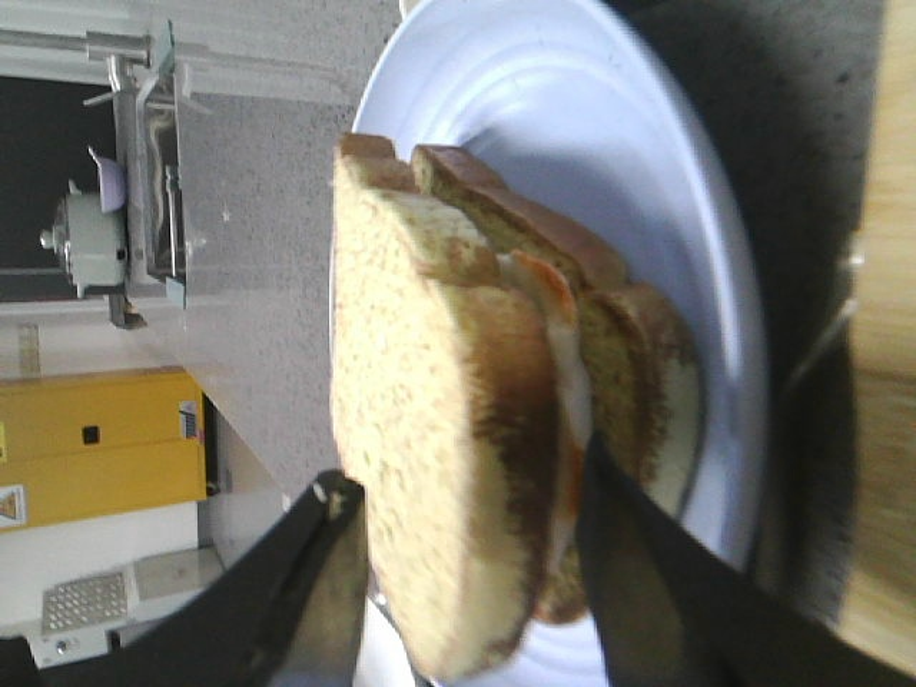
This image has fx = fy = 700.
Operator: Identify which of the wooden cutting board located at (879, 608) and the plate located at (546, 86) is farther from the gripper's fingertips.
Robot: The plate
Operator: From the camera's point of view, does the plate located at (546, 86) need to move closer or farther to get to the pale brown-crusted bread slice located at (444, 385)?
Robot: Closer
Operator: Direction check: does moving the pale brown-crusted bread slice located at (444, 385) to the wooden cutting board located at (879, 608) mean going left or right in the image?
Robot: Right
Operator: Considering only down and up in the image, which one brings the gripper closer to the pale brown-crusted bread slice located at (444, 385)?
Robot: Up
